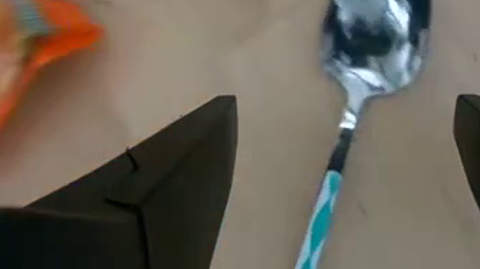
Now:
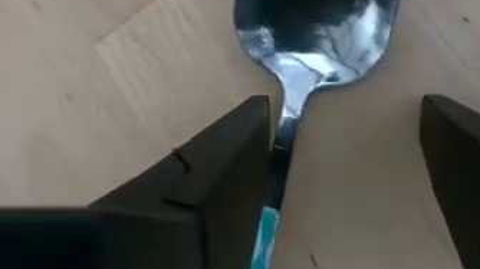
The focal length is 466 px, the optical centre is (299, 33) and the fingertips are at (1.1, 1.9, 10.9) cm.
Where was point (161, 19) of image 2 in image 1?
[267, 42]
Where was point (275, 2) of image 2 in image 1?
[347, 36]
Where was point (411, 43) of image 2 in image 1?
[437, 69]
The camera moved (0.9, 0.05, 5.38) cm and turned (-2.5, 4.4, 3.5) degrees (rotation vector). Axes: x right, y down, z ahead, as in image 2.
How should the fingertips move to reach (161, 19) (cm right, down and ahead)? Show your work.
Match in image 1: (267, 42)
Lens distortion: small
With the camera's turn undone = (267, 42) rotated by (2.5, -4.4, -3.5) degrees = (231, 25)
Parallax in x = 231 - 161 = 70 px
Pixels from centre = 231 - 299 = -68 px
Depth = (focal length * move right - pixels from centre * move ahead) / parallax = (466 * 0.9 - (-68) * 5.38) / 70 = (419.4 - (-365.84)) / 70 = 785.24 / 70 = 11.2 cm
Right of the camera = (x - centre x) * depth / focal length = (161 - 299) * 11.2 / 466 = -3.3 cm
Down from the camera = (y - centre y) * depth / focal length = (19 - 33) * 11.2 / 466 = -0.3 cm
From the fingertips = (right, down, depth) - fingertips = (-3.3, -0.3, 11.2) - (1.1, 1.9, 10.9) = (-4.4, -2.2, 0.3) cm
Between the fingers? no
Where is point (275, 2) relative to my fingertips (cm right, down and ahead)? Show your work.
Match in image 1: (347, 36)
Lens distortion: small
With the camera's turn undone = (347, 36) rotated by (2.5, -4.4, -3.5) degrees = (311, 14)
Parallax in x = 311 - 275 = 36 px
Pixels from centre = 311 - 299 = 12 px
Depth = (focal length * move right - pixels from centre * move ahead) / parallax = (466 * 0.9 - 12 * 5.38) / 36 = (419.4 - 64.56) / 36 = 354.84 / 36 = 9.9 cm
Right of the camera = (x - centre x) * depth / focal length = (275 - 299) * 9.9 / 466 = -0.5 cm
Down from the camera = (y - centre y) * depth / focal length = (2 - 33) * 9.9 / 466 = -0.7 cm
From the fingertips = (right, down, depth) - fingertips = (-0.5, -0.7, 9.9) - (1.1, 1.9, 10.9) = (-1.6, -2.6, -1.0) cm
Between the fingers? no
